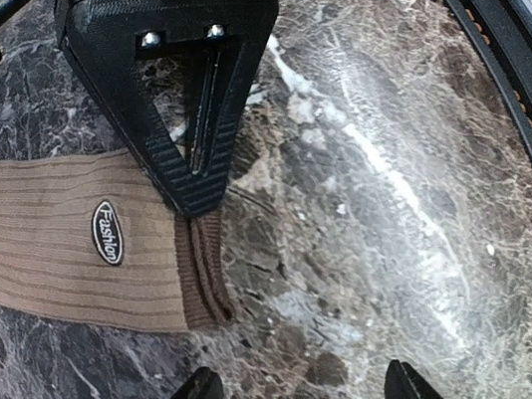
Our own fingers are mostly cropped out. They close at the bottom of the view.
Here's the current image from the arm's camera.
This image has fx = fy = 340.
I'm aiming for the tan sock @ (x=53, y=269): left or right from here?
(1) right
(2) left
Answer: (2)
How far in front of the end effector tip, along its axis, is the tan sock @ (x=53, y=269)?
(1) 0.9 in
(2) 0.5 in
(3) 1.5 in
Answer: (3)
